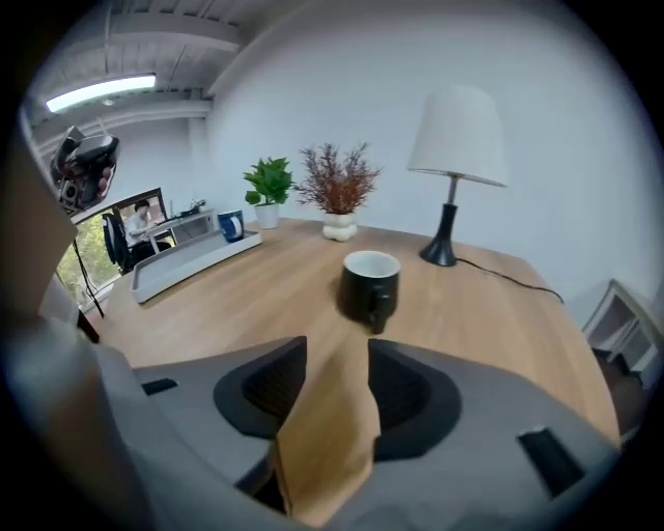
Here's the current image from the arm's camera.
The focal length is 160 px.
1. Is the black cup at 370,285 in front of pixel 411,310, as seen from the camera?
Yes.
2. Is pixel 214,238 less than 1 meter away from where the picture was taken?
Yes.
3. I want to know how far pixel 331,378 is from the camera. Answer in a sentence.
In camera coordinates, pixel 331,378 has a depth of 0.135 meters.
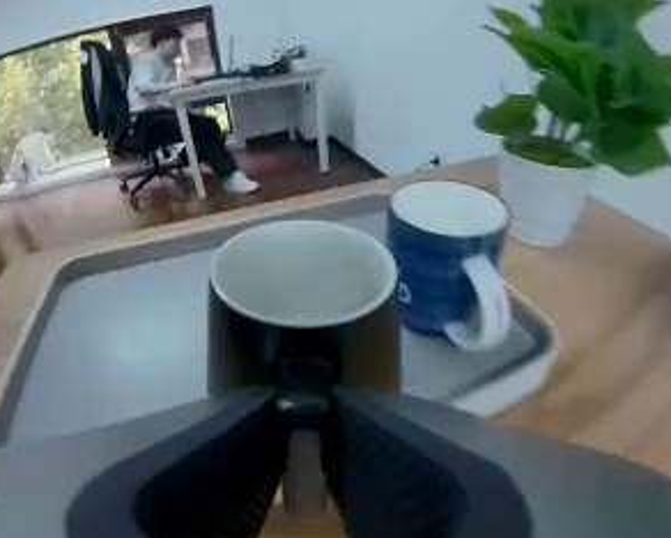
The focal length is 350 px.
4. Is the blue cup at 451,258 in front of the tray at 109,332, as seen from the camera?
Yes.
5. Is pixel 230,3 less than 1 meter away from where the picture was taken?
No.
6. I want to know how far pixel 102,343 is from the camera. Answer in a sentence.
In camera coordinates, pixel 102,343 has a depth of 0.245 meters.
